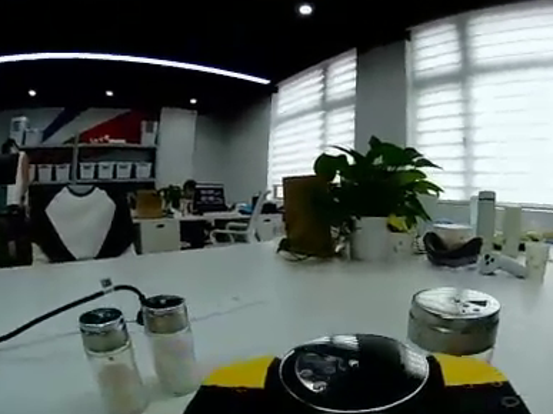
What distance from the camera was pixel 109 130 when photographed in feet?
14.466

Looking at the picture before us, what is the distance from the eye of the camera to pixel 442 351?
0.396 feet

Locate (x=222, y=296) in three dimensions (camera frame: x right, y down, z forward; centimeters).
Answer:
(-10.7, 16.2, 54.1)

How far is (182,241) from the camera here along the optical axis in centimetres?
307.3

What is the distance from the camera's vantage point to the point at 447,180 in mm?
2143

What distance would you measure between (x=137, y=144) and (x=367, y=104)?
11.807ft

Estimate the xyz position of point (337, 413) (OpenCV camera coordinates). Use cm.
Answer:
(1.5, 6.2, 7.4)

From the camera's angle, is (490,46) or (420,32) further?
(420,32)

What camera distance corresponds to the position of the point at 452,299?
0.471 feet

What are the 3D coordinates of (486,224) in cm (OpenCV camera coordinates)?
(68.6, 5.3, 81.6)

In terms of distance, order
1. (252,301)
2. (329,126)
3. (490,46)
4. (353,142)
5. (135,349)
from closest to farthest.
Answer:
(135,349) < (252,301) < (490,46) < (353,142) < (329,126)

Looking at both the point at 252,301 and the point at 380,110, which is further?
the point at 380,110

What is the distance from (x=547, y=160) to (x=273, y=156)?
3444 millimetres

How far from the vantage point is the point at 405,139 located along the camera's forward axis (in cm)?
244.2

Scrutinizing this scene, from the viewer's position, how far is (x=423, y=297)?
0.499 ft

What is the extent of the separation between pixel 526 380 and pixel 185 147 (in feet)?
17.500

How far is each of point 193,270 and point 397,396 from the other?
0.733m

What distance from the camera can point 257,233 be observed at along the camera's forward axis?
9.103ft

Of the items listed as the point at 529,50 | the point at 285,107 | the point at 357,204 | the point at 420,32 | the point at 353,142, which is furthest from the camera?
the point at 285,107

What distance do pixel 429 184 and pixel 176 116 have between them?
16.343 feet

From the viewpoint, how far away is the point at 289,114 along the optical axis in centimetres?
403.2

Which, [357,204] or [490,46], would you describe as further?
[490,46]

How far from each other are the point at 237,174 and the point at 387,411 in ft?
17.036
